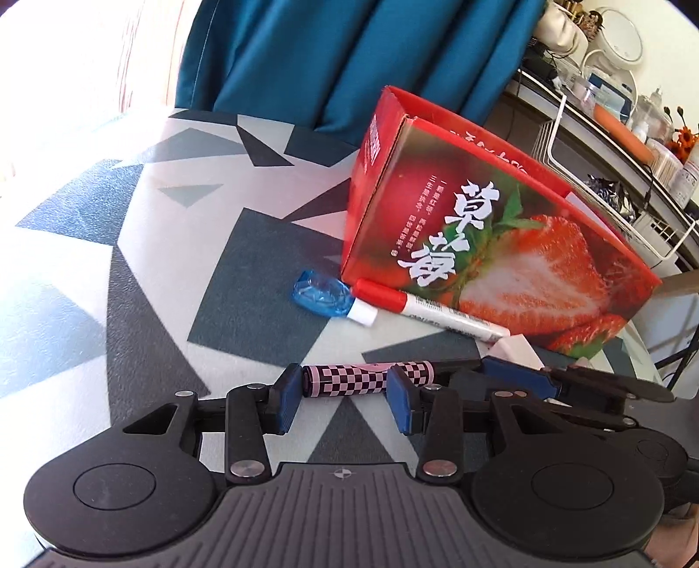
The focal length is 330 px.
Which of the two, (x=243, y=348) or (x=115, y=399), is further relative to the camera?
(x=243, y=348)

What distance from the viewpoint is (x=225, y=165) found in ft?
1.03

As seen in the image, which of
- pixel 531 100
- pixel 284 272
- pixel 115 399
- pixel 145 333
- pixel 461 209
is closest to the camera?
pixel 115 399

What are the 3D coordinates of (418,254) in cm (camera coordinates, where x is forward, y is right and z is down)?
(21.8, 5.1, -2.8)

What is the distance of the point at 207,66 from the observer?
0.38 m

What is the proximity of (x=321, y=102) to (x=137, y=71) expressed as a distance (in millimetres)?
485

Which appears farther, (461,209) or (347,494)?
(461,209)

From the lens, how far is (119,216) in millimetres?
208

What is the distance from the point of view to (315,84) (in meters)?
0.40

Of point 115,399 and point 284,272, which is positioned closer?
point 115,399

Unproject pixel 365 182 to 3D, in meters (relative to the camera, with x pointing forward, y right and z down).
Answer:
(0.240, 0.017, -0.086)

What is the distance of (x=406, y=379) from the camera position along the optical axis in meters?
0.12

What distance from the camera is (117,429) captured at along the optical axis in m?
0.06

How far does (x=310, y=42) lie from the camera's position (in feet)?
1.10

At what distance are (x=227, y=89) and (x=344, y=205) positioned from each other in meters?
0.29

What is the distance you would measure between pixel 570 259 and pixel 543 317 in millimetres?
62

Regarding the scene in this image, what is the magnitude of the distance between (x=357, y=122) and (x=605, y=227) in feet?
1.25

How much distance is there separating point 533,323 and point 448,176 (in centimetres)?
15.9

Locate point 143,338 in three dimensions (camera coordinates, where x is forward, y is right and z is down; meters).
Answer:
(0.153, -0.108, 0.024)

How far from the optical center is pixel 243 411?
0.275ft

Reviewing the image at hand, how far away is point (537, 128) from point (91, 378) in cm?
75.1

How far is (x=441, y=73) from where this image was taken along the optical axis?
379mm

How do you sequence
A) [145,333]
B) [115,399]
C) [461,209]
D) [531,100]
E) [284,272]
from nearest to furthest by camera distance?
1. [115,399]
2. [145,333]
3. [461,209]
4. [284,272]
5. [531,100]
